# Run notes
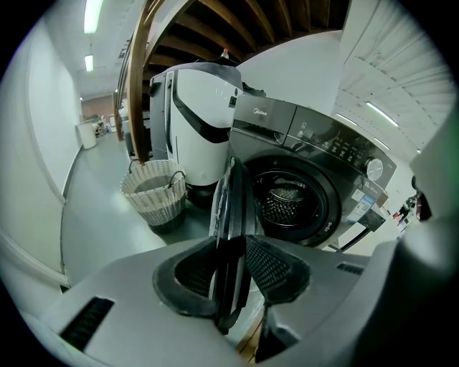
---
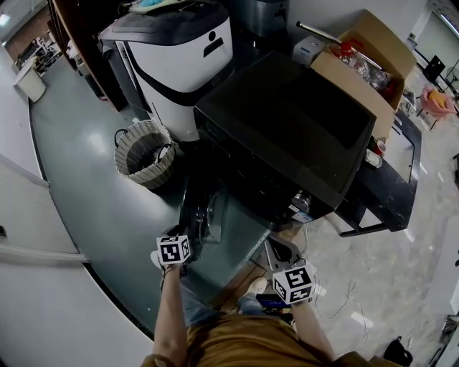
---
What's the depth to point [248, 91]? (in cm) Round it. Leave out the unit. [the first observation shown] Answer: 94
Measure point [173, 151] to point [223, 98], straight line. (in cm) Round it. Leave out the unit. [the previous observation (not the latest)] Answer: 49
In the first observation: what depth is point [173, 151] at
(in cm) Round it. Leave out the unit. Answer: 70
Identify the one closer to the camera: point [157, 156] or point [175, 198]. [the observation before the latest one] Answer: point [175, 198]
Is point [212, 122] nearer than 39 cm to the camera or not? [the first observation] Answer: No.
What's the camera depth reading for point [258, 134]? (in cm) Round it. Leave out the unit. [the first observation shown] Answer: 33
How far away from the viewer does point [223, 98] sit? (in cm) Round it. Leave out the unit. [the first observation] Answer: 55
